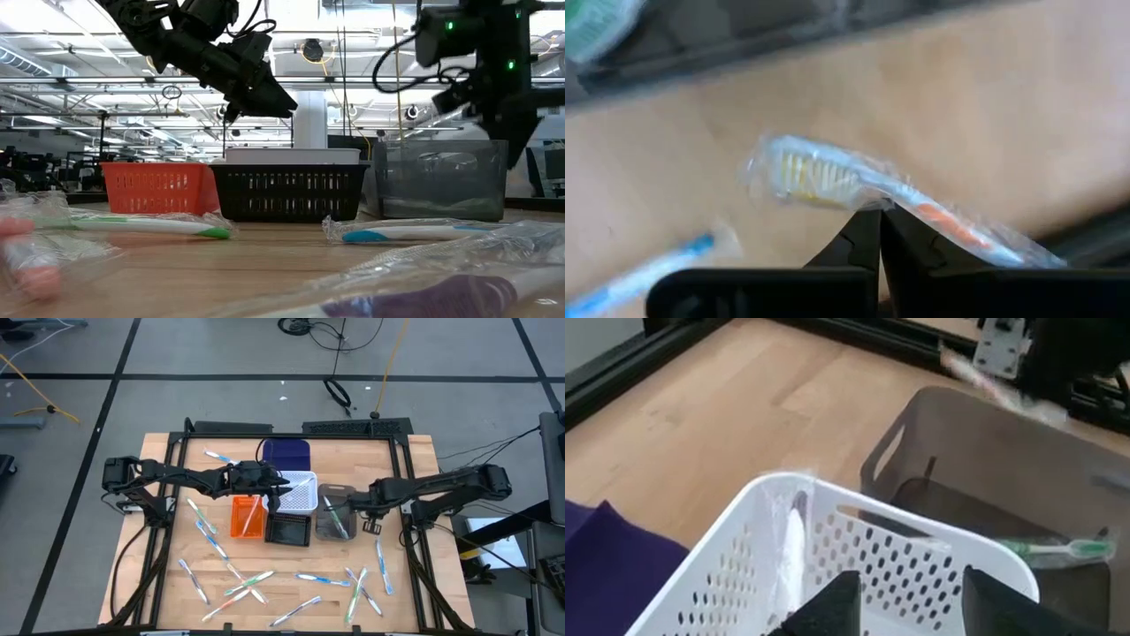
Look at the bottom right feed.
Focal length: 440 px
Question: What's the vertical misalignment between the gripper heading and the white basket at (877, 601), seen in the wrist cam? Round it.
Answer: down 9 centimeters

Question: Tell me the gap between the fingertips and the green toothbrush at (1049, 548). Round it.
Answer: 25 centimeters

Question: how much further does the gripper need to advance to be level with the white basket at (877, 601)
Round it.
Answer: 13 centimeters

